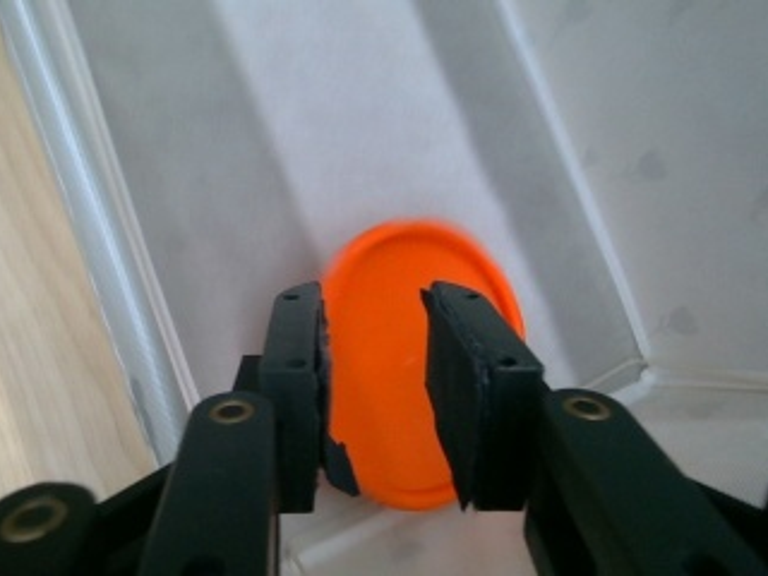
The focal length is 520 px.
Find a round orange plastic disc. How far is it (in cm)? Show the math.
Position in the image: (406, 255)
Opposite edges: (418, 220), (432, 508)
Span in pixels = sqrt((432 - 418)^2 + (508 - 220)^2) = 288 px
Physical span: about 15.6 cm
Distance from the camera = focal length * physical span / span in pixels = 520 * 15.6 / 288 = 28.2 cm
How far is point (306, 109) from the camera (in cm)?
30.6
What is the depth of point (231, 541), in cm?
5.0
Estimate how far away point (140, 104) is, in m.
0.287
